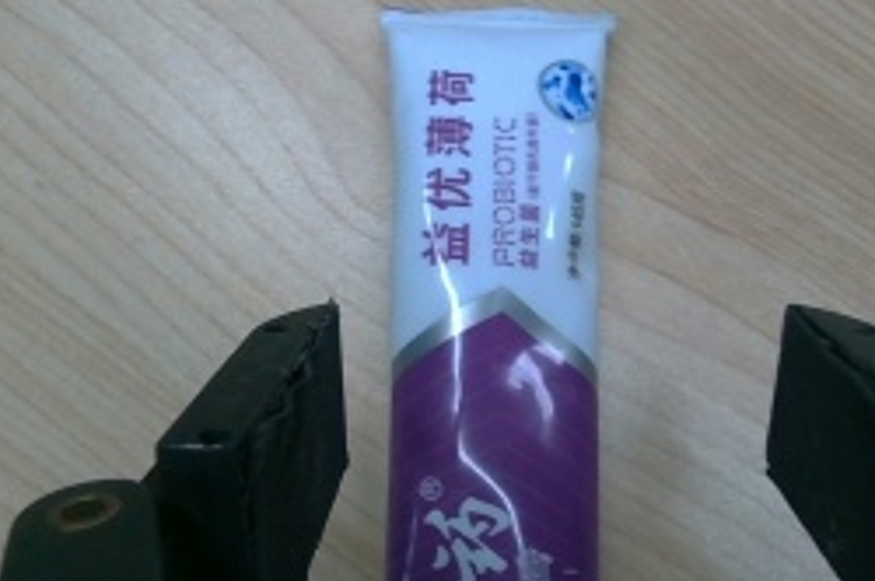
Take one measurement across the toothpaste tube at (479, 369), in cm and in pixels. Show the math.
Real size ≈ 3.4 cm
Opposite edges: (393, 369), (593, 369)
Apparent size = 593 - 393 = 200 px
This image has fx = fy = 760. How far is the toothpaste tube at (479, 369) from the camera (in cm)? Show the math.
Depth = focal length * real size / apparent size = 760 * 3.4 / 200 = 12.9 cm
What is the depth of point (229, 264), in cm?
14.6
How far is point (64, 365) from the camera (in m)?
0.141
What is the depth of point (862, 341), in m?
0.086
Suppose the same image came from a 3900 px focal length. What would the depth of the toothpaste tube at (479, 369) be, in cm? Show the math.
Depth = focal length * real size / apparent size = 3900 * 3.4 / 200 = 66.3 cm
